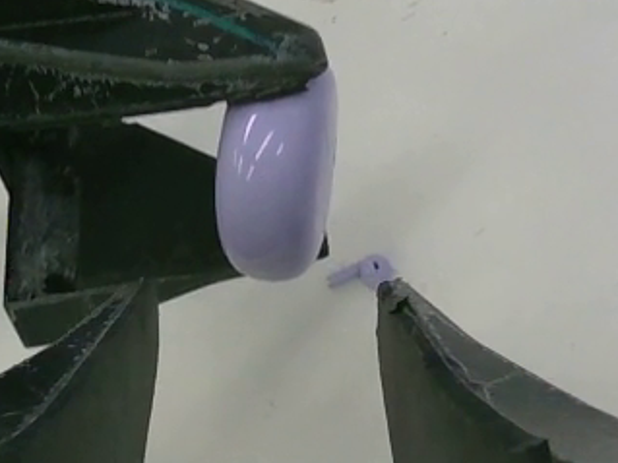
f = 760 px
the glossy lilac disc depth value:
5.4 in
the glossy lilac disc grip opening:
0.9 in
